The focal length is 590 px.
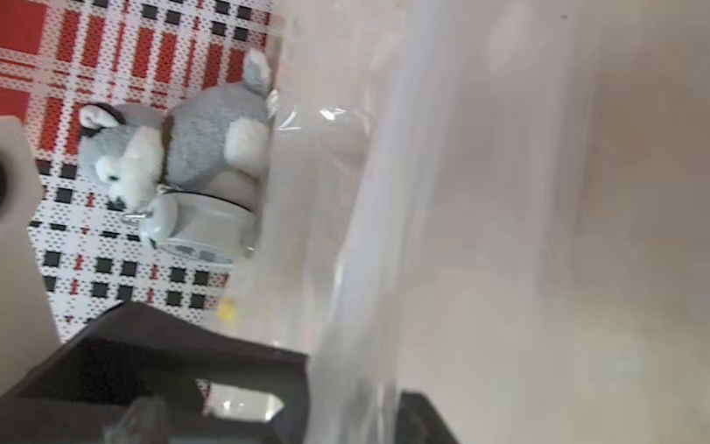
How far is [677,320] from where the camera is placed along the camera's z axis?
21.2 centimetres

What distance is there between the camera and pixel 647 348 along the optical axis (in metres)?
0.221

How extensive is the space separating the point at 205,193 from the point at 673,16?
53.3 cm

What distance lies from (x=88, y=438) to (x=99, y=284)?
0.694 meters

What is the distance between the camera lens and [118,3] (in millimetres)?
744

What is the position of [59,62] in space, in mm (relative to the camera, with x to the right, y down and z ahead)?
(-399, -198, 722)

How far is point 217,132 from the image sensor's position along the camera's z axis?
2.168 feet

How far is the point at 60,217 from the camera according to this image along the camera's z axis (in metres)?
0.744

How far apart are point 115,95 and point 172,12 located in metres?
0.138

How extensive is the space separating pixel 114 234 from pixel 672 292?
707 millimetres

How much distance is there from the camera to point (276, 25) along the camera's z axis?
0.738 metres

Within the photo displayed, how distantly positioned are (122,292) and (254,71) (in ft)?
1.114

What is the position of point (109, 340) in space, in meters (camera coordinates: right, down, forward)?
(-0.076, 0.033, 0.180)

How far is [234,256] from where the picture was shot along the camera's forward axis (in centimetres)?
67.1

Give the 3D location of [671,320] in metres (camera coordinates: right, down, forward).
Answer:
(0.099, 0.027, 0.214)

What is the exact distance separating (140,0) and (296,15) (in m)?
0.260

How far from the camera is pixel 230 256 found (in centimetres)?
66.8

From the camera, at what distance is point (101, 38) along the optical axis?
0.741 metres
